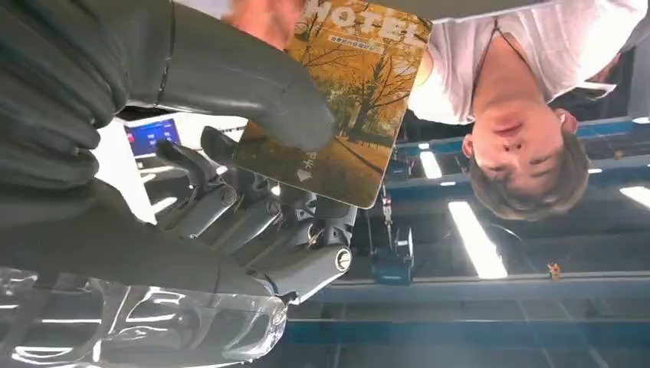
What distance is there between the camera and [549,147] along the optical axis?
1.620 ft

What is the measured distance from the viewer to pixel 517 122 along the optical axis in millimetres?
511

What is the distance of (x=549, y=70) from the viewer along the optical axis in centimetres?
54.9

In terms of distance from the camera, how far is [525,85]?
53.6 cm

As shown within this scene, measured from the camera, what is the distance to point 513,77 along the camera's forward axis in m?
0.546

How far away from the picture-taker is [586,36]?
19.61 inches

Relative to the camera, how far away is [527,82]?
0.540 m

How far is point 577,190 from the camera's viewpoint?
0.497m
